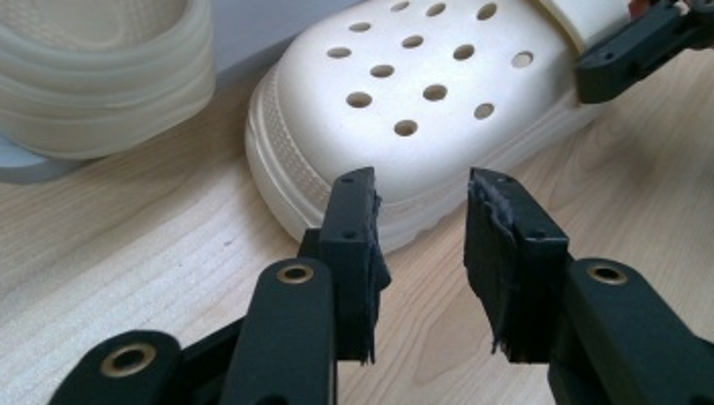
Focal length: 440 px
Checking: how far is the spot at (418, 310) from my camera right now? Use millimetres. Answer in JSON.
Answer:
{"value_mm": 195}
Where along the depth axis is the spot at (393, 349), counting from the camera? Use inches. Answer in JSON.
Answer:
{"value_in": 7.2}
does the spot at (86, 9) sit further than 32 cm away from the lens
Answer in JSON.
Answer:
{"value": false}
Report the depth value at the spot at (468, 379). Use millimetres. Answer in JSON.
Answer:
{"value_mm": 187}
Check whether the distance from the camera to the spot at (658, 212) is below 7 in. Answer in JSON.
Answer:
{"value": false}
